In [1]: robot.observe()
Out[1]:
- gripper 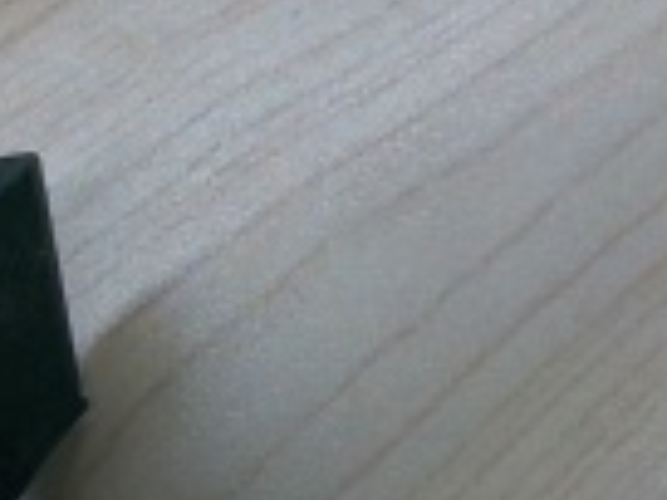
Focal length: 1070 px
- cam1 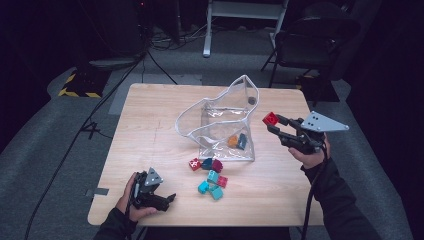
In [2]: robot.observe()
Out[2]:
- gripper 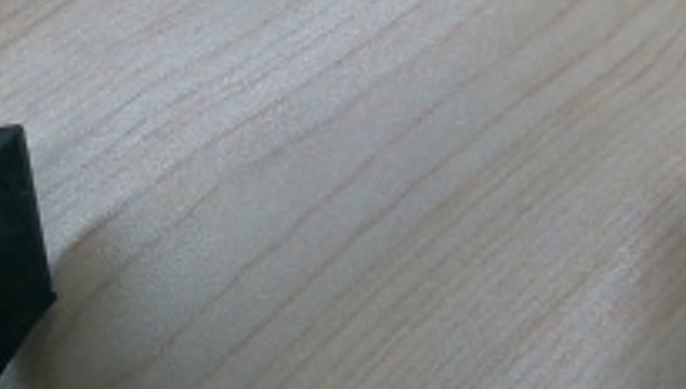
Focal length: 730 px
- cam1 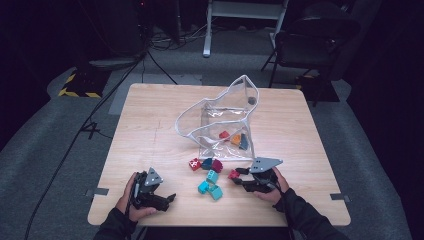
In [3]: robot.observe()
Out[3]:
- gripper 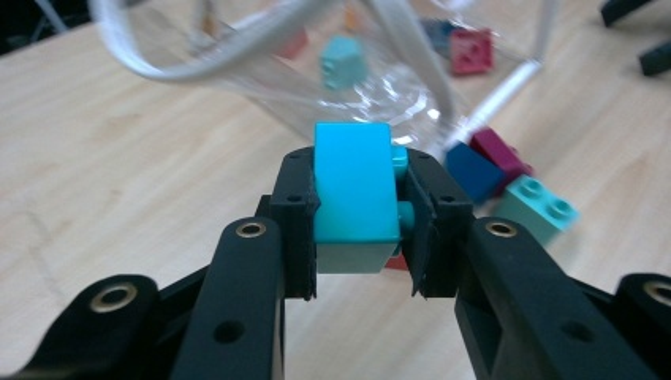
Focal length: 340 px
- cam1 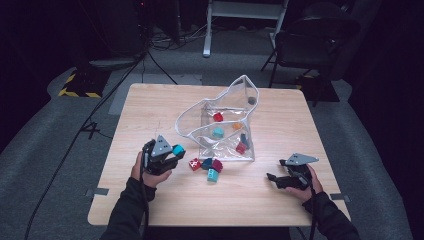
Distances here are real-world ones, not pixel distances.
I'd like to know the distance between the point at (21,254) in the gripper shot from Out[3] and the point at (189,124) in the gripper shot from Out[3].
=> 5.1 in
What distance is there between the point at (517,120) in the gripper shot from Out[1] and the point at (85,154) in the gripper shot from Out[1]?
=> 1.7 in
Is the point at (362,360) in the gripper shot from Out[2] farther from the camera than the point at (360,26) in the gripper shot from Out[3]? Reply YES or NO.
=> NO
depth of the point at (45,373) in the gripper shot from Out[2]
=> 3.6 in
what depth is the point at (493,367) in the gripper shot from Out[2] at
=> 3.6 in
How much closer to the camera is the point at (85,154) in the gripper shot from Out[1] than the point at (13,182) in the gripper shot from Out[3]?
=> 4.9 in
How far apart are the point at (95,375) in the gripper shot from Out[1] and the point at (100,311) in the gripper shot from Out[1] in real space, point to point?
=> 0.2 in
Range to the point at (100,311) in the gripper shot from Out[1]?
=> 4.1 in
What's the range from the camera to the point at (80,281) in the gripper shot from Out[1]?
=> 4.1 in
